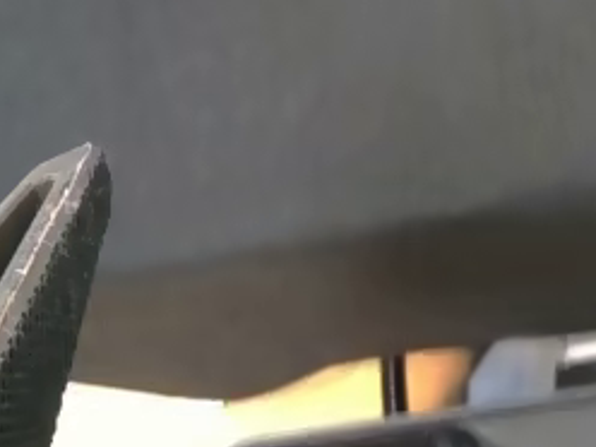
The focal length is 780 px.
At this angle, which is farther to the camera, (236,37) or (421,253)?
(236,37)

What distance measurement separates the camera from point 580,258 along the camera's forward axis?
1.194ft

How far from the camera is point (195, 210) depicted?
36.6 centimetres

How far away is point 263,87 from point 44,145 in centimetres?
11.0

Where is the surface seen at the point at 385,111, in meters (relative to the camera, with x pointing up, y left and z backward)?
(0.053, -0.043, -0.376)

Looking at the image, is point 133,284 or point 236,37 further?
point 236,37

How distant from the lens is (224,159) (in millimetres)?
374

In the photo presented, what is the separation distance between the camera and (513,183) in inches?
14.03

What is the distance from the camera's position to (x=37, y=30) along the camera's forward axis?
0.411 metres

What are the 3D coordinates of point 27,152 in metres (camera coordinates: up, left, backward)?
(0.034, 0.131, -0.385)

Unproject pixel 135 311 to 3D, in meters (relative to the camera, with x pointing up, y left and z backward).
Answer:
(-0.041, 0.076, -0.366)

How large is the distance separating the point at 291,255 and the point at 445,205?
74 millimetres

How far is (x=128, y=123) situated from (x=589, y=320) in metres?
0.255

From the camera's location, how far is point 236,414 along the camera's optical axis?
42.5 centimetres

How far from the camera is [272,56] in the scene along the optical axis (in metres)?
0.393

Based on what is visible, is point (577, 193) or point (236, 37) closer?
point (577, 193)

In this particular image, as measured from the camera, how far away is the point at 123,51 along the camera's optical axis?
15.80 inches

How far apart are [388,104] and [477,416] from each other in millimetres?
156

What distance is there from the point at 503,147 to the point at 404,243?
66 mm

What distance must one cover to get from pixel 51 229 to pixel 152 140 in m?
0.283

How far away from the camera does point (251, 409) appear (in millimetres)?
424
